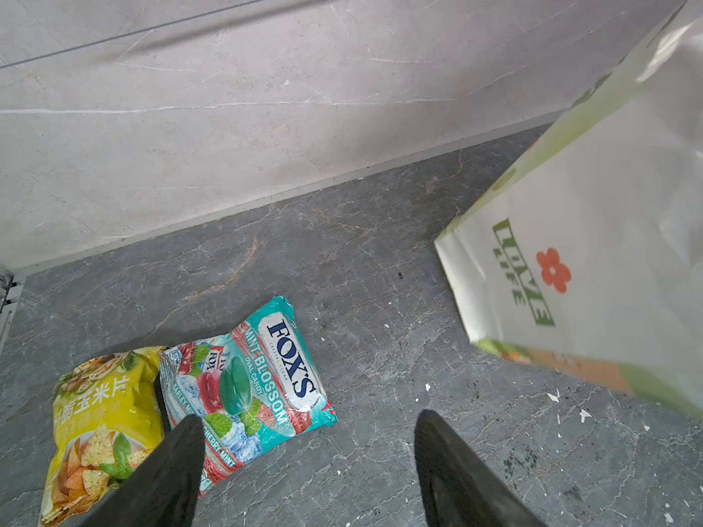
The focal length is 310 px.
Q: How far the fingers are from the yellow packet at pixel (107, 414)? I need it in inches. Just the number.
A: 10.4
